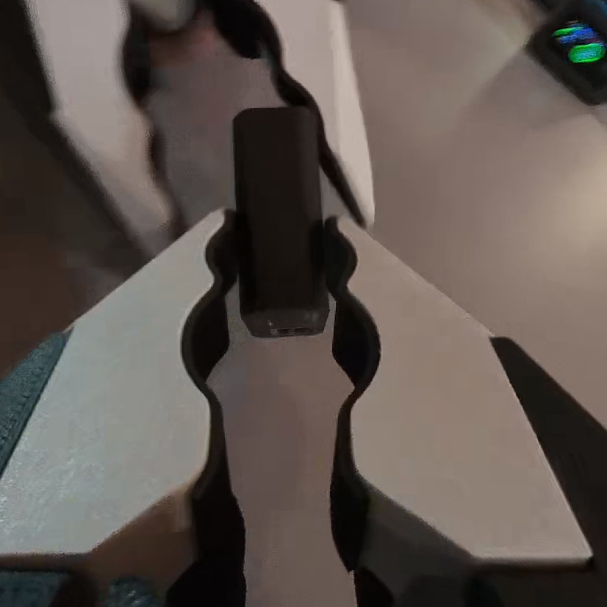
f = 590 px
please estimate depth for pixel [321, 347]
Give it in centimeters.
Roughly 22.1 cm from the viewpoint.
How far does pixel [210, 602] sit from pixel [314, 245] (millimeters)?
They're about 99 mm apart.
